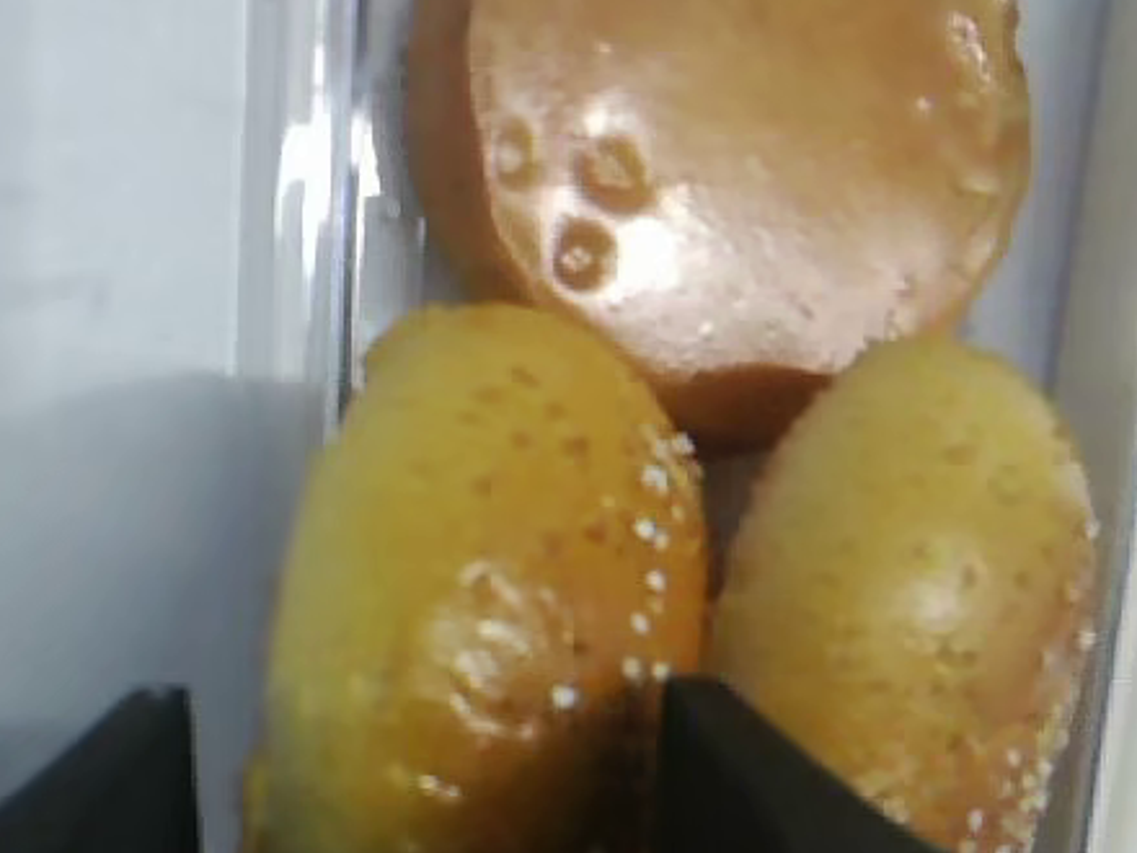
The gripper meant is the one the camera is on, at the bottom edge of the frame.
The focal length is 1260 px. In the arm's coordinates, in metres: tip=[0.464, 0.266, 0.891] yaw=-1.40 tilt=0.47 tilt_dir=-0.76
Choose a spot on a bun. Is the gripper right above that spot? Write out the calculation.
Bun: pixel (745, 169)
Going straight down, the gripper lands at: (422, 822)
Error right in the picture: about 0.063 m
Error up in the picture: about 0.071 m
Picture right, in the arm's axes = (cos(yaw), sin(yaw)) = (cos(-1.40), sin(-1.40)) = (0.170, -0.985)
Picture up, in the arm's axes = (-sin(yaw), cos(yaw)) = (0.985, 0.170)
Move = error right * picture right + error up * picture up = 0.063 * (0.170, -0.985) + 0.071 * (0.985, 0.170) = (0.081, -0.050) m
New position = tip + move = (0.464, 0.266) + (0.081, -0.050) = (0.545, 0.216) m
Length of the move = sqrt(0.081^2 + (-0.050)^2) = 0.095 m
Lined up (within 0.02 m)? 0.095 >= 0.02, so no
